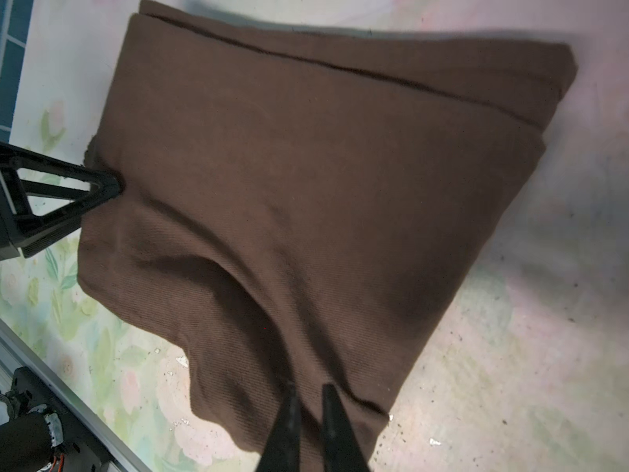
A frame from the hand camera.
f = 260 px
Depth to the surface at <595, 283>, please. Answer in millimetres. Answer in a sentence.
The surface at <595, 283> is at a depth of 154mm.
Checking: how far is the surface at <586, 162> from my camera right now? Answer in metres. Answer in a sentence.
From the lens, the surface at <586, 162> is about 0.158m away.
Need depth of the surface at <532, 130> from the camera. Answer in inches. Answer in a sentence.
The camera is separated from the surface at <532, 130> by 5.6in.
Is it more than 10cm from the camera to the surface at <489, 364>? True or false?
True.
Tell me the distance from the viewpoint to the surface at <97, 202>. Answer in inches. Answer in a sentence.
From where the picture was taken, the surface at <97, 202> is about 8.5in away.
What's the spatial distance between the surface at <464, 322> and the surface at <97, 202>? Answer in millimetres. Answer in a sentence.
The estimated distance from the surface at <97, 202> to the surface at <464, 322> is 291mm.
